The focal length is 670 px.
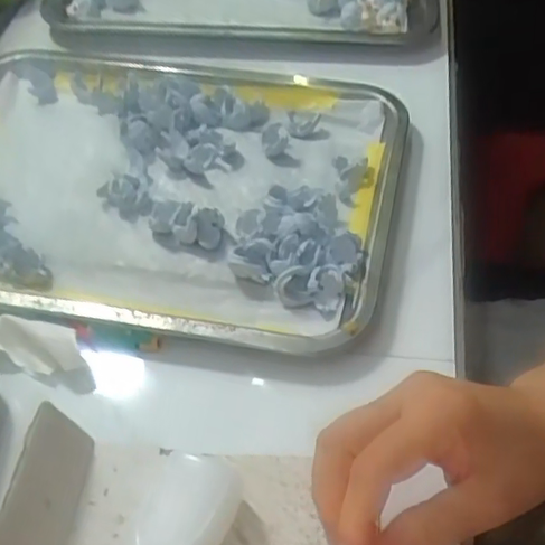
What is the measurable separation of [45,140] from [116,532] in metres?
0.335

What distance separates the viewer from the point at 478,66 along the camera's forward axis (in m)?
1.074

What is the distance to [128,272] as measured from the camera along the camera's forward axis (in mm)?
443

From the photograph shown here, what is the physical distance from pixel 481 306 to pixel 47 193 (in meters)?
0.596

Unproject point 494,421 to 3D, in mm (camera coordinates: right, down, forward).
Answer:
(89, 60, 258)

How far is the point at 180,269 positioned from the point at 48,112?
0.742 feet

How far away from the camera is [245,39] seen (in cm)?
59.6

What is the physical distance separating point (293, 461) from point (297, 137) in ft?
0.878

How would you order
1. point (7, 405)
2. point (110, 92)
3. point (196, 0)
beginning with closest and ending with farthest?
point (7, 405), point (110, 92), point (196, 0)

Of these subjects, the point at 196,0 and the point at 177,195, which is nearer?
the point at 177,195

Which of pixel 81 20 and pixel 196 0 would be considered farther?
pixel 196 0

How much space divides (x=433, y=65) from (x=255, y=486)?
0.430 metres

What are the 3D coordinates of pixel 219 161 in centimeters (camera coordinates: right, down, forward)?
(-3.8, -7.9, 50.8)

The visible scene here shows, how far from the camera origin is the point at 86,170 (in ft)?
1.679

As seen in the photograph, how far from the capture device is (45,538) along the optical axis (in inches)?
12.17

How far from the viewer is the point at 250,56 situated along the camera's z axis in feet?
1.979

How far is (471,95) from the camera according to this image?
113.8cm

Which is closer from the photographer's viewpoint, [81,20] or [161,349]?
[161,349]

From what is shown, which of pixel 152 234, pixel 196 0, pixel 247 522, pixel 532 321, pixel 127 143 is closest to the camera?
pixel 247 522

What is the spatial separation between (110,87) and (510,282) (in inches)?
23.33

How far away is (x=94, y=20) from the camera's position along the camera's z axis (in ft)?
2.027

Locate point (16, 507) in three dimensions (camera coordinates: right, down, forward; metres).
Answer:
(-0.116, 0.107, 0.297)

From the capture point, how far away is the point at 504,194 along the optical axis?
111.0cm
